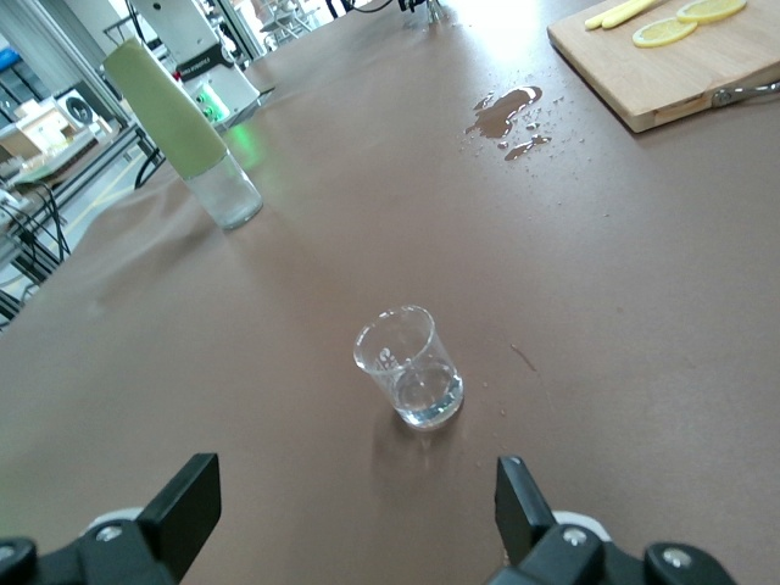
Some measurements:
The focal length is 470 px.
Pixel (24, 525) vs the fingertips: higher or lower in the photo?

lower

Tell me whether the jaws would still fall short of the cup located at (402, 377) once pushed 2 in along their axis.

yes

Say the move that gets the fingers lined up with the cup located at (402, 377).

0.7 in to the right and 0.2 in up

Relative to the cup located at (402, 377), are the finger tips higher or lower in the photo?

lower

